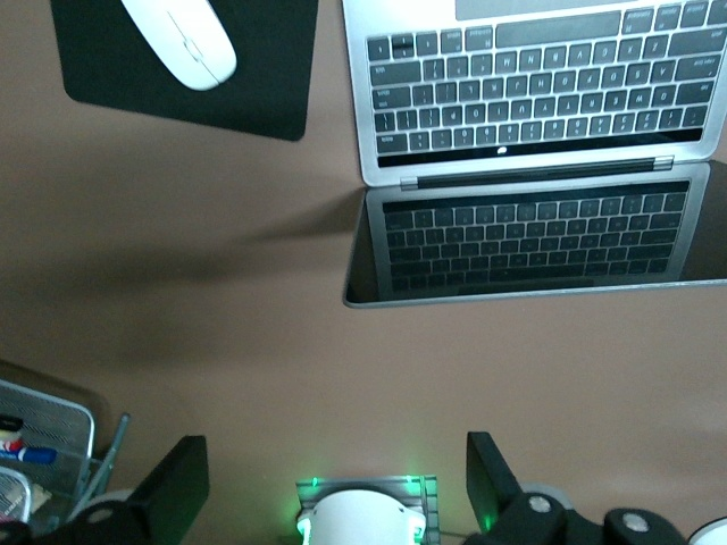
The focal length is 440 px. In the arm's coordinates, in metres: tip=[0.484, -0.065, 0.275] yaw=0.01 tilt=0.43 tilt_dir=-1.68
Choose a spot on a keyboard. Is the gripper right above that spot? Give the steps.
Keyboard: pixel (632, 73)
Where the gripper would land: (370, 195)
Gap right in the image ~ 0.209 m
Gap up in the image ~ 0.102 m
Image right, in the arm's axes = (cos(yaw), sin(yaw)) = (cos(0.01), sin(0.01)) = (1.000, 0.010)
Image up, in the arm's axes = (-sin(yaw), cos(yaw)) = (-0.010, 1.000)
Move = gap right * image right + gap up * image up = 0.209 * (1.000, 0.010) + 0.102 * (-0.010, 1.000) = (0.208, 0.104) m
Goal = tip + move = (0.484, -0.065) + (0.208, 0.104) = (0.692, 0.039) m
Distance to move = sqrt(0.208**2 + 0.104**2) = 0.233 m
Lined up (within 0.02 m)? 0.233 >= 0.02, so no
